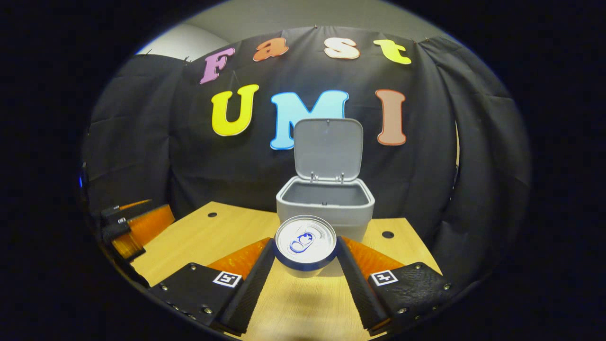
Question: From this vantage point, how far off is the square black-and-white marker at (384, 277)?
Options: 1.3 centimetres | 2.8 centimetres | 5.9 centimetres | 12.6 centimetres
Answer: 5.9 centimetres

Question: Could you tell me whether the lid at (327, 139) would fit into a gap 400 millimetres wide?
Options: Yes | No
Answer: Yes

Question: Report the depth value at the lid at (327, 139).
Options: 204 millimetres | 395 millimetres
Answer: 395 millimetres

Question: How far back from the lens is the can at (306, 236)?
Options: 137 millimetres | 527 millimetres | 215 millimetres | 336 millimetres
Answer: 137 millimetres

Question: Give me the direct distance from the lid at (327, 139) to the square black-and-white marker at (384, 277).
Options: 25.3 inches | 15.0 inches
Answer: 15.0 inches

